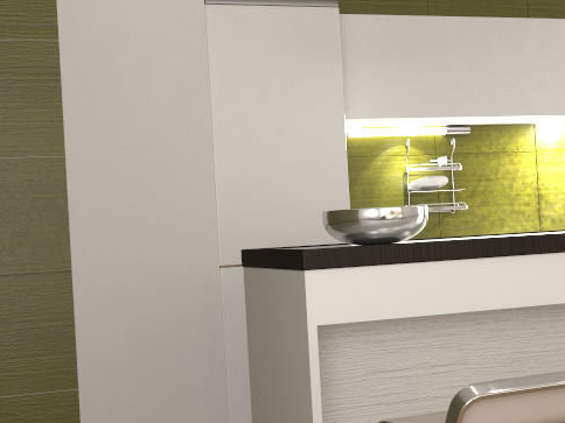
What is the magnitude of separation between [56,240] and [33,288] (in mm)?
187

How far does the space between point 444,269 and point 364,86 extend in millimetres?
1682

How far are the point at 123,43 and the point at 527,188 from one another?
6.72 feet

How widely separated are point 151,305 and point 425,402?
51.5 inches

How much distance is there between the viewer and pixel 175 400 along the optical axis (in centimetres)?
387

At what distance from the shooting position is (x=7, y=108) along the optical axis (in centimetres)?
375

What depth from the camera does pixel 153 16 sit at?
3900 mm

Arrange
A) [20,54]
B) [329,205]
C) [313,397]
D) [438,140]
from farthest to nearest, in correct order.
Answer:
[438,140] > [329,205] > [20,54] > [313,397]

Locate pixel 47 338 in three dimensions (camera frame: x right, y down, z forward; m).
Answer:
(-0.83, 0.45, 3.75)

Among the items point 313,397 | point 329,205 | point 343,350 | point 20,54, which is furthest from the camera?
point 329,205

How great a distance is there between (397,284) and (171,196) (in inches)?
56.1

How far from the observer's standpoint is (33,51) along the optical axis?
378 centimetres

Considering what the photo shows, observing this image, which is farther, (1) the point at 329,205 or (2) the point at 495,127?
(2) the point at 495,127

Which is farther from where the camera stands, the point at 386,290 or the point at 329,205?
the point at 329,205

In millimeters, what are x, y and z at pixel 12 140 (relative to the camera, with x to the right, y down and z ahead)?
(-947, -250, 3747)

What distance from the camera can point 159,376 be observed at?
12.7ft

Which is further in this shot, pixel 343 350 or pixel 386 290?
pixel 343 350

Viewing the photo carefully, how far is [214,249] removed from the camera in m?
3.93

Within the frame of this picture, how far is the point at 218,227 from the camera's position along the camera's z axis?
155 inches

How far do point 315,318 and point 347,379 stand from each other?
1.04 ft

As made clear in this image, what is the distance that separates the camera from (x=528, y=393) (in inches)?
82.1

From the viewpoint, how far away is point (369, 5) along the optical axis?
183 inches

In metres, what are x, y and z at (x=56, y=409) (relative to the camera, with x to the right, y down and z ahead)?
(-0.80, 0.71, 3.75)
